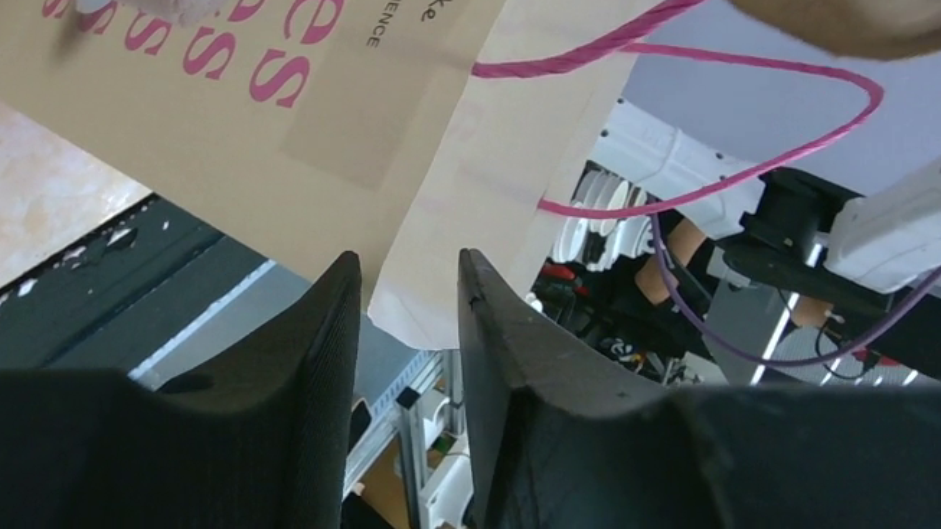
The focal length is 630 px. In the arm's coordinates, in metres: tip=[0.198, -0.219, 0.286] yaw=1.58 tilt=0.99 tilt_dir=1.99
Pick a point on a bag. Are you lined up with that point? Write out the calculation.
Bag: at (294, 114)
Where the gripper would land if lowered vertically: (265, 199)
Error right in the picture ~ 0.017 m
Error up in the picture ~ 0.019 m
Picture right, in the arm's axes = (cos(yaw), sin(yaw)) = (cos(1.58), sin(1.58)) = (-0.009, 1.000)
Picture up, in the arm's axes = (-sin(yaw), cos(yaw)) = (-1.000, -0.009)
Move = error right * picture right + error up * picture up = 0.017 * (-0.009, 1.000) + 0.019 * (-1.000, -0.009) = (-0.019, 0.017) m
Goal = tip + move = (0.198, -0.219) + (-0.019, 0.017) = (0.179, -0.202) m
Length of the move = sqrt((-0.019)**2 + 0.017**2) = 0.025 m
Lined up (within 0.02 m)? 0.025 >= 0.02, so no
